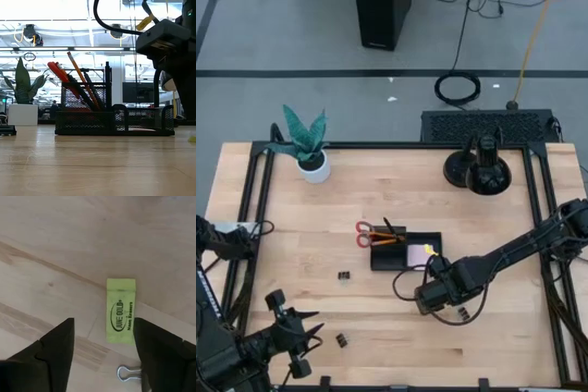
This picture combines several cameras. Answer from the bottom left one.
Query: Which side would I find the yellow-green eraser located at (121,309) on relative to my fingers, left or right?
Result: Horizontally, the yellow-green eraser located at (121,309) is offset from the gripper to the right.
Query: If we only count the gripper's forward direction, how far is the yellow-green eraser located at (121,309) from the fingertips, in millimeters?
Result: The remaining forward travel before the fingers are even with the yellow-green eraser located at (121,309) is 22 millimeters.
